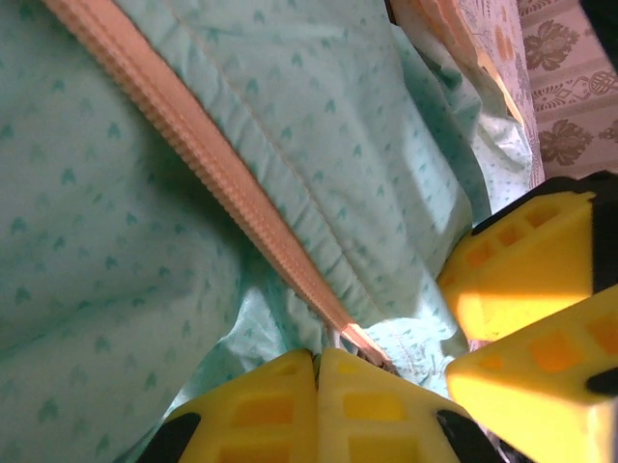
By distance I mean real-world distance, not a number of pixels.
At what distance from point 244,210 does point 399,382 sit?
1.84 inches

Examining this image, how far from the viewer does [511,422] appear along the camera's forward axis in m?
0.095

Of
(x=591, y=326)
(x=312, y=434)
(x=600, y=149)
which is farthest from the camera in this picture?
(x=600, y=149)

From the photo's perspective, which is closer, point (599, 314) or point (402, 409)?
point (402, 409)

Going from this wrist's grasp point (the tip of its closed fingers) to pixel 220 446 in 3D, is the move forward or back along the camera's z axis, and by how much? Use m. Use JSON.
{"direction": "back", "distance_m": 0.036}

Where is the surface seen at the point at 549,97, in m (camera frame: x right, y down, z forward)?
(0.349, -0.197, 0.547)

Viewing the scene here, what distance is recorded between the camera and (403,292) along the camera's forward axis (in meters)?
0.108

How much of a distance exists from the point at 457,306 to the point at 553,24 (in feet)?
1.929

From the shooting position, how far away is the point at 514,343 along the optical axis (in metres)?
0.096

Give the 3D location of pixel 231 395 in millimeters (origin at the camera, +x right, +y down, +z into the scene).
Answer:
(-15, 31, 70)

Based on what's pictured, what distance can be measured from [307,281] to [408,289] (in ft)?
0.116

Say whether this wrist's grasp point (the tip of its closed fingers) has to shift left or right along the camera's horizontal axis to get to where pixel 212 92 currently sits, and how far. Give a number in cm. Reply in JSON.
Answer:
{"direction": "left", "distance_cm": 2.1}

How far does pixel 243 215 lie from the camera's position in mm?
81

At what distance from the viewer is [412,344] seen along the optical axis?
0.118 m

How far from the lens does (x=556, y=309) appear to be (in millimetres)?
127

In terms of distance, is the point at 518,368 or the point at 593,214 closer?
the point at 518,368

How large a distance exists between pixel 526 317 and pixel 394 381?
3.17 inches

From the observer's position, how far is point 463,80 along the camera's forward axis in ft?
0.629

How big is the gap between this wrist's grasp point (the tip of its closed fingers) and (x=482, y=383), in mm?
42

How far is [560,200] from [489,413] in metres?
0.073

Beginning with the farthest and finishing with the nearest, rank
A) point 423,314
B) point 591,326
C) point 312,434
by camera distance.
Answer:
point 423,314 → point 591,326 → point 312,434

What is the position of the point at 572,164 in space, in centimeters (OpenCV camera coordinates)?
(38.2, -10.0, 54.7)

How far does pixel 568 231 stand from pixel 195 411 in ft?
0.384

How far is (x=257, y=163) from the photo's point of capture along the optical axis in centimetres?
8.1

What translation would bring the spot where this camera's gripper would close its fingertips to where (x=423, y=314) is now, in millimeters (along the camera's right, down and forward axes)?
(32, -9, 21)

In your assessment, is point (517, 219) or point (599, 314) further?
point (517, 219)

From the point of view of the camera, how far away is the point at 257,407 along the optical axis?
2.81 inches
